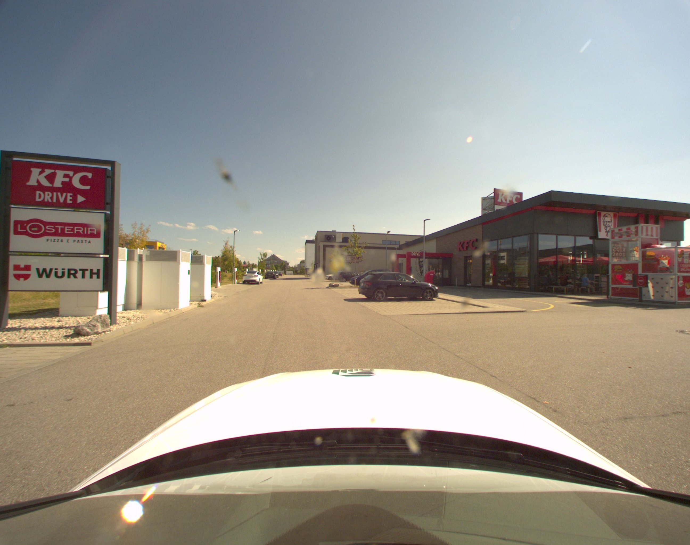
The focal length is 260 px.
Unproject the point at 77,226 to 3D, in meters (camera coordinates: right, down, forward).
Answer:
(-7.05, -1.14, 6.67)

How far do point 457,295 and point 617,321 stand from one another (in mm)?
8394

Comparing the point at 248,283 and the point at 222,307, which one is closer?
the point at 222,307

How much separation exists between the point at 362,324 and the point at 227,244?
234 feet

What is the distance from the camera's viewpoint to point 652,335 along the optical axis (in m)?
6.29

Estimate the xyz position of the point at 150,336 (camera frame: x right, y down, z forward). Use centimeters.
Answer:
(-485, 158, 627)

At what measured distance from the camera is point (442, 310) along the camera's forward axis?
9.53 meters

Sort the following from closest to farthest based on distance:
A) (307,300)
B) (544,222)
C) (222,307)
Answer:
(222,307), (307,300), (544,222)

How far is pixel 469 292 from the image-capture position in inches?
731

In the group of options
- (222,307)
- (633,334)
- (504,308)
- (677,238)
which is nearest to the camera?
(633,334)

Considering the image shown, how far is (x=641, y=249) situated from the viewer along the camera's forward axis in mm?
12550

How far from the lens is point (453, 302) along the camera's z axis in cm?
1264

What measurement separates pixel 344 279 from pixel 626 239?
26306mm

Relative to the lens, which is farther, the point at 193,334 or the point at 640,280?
the point at 640,280

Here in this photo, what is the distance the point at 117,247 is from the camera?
6854mm

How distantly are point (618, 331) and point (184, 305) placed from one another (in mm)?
14085

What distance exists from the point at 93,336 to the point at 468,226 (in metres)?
25.8

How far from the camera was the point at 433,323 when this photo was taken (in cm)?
728

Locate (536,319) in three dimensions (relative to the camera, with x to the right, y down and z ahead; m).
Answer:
(5.92, 1.52, 8.22)

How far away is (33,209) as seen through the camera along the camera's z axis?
6.50 metres

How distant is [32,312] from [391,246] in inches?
1858

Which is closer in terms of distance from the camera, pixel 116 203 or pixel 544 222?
pixel 116 203

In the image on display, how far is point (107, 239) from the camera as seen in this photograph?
6.73 m
